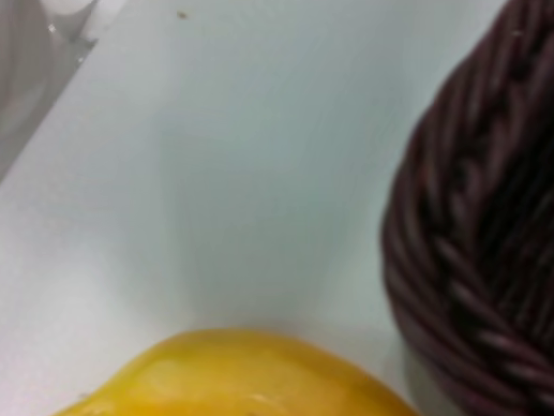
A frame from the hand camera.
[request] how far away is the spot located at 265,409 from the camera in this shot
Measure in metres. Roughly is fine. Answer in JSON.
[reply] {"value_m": 0.18}
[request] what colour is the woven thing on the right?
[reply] it's a dark purplish brown.
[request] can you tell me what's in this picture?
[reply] a blurry close-up of a pale surface with a rounded, shiny yellow object at the bottom, part of a dark woven basket on the right and something clear or whitish in the top left corner.
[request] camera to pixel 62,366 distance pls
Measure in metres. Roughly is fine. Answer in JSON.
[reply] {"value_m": 0.23}
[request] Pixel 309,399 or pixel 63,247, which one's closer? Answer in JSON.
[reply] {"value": "pixel 309,399"}
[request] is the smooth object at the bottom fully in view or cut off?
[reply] it's cut off by the bottom edge of the picture.
